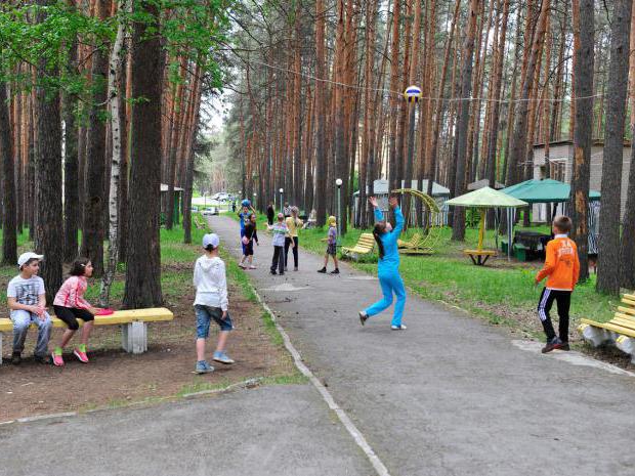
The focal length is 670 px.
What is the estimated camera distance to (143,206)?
10.6 metres

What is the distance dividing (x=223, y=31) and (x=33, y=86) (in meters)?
3.86

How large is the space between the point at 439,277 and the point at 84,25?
10060 mm

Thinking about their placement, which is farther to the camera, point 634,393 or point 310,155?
point 310,155

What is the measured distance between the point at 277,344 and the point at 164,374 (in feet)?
5.75

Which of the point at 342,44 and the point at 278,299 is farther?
the point at 342,44

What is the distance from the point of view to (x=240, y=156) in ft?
220

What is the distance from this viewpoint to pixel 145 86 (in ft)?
34.6

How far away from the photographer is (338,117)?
1184 inches

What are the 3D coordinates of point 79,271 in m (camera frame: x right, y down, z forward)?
(-2.84, 0.40, 7.97)

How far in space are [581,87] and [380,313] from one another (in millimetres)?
7440

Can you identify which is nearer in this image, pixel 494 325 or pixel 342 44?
pixel 494 325

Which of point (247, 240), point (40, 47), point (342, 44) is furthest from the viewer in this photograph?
point (342, 44)

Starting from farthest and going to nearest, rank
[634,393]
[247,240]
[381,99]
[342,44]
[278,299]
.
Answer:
[381,99] → [342,44] → [247,240] → [278,299] → [634,393]

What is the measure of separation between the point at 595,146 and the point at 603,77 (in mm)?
20687

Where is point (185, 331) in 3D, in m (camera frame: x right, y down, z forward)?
(-1.98, 1.40, 10.07)

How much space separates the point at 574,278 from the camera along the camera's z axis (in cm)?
807

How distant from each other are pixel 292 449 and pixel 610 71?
11224mm

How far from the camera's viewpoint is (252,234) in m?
18.1

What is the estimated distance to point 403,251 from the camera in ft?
79.4

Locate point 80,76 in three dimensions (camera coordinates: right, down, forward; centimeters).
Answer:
(-409, -279, 1151)

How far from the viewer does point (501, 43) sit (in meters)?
28.9

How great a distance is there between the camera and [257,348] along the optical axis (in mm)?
8520
